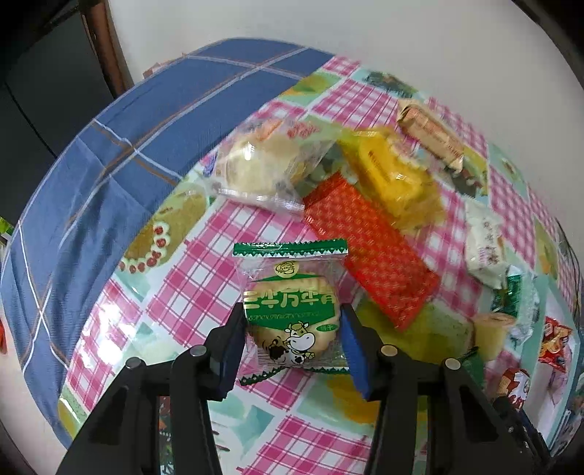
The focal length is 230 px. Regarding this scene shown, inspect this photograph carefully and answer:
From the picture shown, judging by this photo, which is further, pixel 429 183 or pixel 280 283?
pixel 429 183

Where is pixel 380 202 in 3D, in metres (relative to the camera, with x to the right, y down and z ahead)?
(0.066, -0.036, 0.156)

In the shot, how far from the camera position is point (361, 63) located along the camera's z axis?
266 mm

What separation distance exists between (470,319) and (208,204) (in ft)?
0.809

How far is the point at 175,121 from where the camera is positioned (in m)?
0.203

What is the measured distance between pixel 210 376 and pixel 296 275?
2.52 inches

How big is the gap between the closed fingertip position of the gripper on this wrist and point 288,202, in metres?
0.065

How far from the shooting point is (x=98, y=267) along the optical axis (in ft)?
0.458

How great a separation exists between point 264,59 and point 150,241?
1.110 feet

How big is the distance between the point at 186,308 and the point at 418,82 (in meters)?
0.452

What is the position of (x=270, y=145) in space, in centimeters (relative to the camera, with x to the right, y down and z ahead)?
(-1.3, -6.5, 12.9)

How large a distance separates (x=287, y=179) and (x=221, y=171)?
4.3cm

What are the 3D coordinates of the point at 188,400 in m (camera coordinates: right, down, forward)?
(-0.030, 0.043, 0.050)

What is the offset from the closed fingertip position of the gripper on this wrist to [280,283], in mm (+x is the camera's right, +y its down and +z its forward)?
(-5, -19, -20)

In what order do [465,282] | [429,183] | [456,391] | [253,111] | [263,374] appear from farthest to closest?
1. [253,111]
2. [465,282]
3. [429,183]
4. [263,374]
5. [456,391]

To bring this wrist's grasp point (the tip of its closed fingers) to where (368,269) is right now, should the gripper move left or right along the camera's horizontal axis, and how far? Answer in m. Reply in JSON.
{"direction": "right", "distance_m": 0.052}

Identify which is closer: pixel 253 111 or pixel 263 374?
pixel 263 374

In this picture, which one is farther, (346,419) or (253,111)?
(253,111)

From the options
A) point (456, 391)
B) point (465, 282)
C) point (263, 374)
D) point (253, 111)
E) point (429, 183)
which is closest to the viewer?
point (456, 391)

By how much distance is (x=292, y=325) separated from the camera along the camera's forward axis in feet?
0.335

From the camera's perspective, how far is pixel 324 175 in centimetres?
18.3

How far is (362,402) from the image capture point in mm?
122

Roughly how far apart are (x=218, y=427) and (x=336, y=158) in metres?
0.236

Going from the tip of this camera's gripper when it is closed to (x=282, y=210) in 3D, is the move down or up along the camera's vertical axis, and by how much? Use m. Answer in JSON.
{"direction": "up", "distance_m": 0.060}

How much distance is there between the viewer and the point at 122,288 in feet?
0.451

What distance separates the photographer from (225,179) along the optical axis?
0.445 ft

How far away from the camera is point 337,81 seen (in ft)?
0.797
